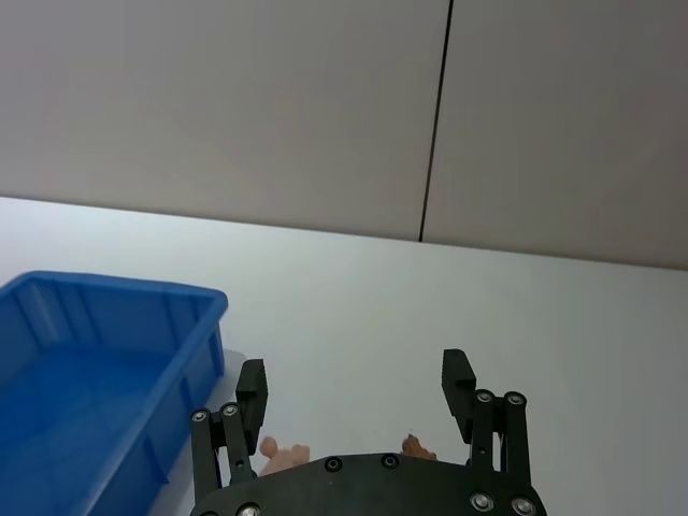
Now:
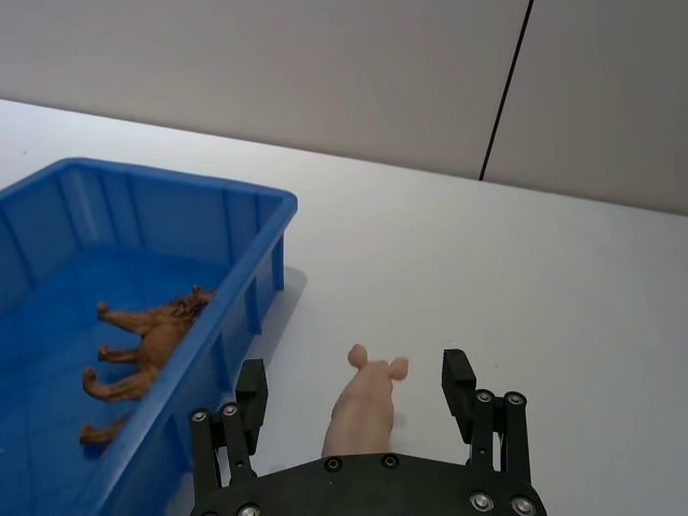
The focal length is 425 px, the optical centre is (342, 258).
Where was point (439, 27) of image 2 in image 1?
[362, 113]
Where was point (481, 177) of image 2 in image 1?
[420, 237]
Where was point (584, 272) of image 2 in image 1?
[502, 328]
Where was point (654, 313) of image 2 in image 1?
[560, 364]
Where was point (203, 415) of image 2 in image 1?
on the gripper
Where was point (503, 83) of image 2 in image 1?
[425, 156]
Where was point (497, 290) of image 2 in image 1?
[420, 355]
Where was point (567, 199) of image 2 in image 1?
[494, 253]
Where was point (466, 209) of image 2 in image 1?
[400, 272]
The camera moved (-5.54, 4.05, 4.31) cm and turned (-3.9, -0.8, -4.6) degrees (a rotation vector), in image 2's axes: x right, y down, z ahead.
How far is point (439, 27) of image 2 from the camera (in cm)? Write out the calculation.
Match in image 1: (362, 113)
Lens distortion: small
Corrected for the turn = (362, 113) rotated by (3.9, 0.8, 4.6) degrees = (382, 82)
Parallax in x = 382 - 439 = -57 px
Pixels from centre = 382 - 342 = 40 px
Depth = (focal length × move right - pixels from centre × move ahead) / parallax = (425 × (-5.54) - 40 × 4.31) / (-57) = (-2354.5 - 172.4) / (-57) = -2526.9 / (-57) = 44.3 cm
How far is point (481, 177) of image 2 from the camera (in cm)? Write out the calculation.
Match in image 1: (420, 237)
Lens distortion: small
Corrected for the turn = (420, 237) rotated by (3.9, 0.8, 4.6) degrees = (429, 214)
Parallax in x = 429 - 481 = -52 px
Pixels from centre = 429 - 342 = 87 px
Depth = (focal length × move right - pixels from centre × move ahead) / parallax = (425 × (-5.54) - 87 × 4.31) / (-52) = (-2354.5 - 374.97) / (-52) = -2729.47 / (-52) = 52.5 cm
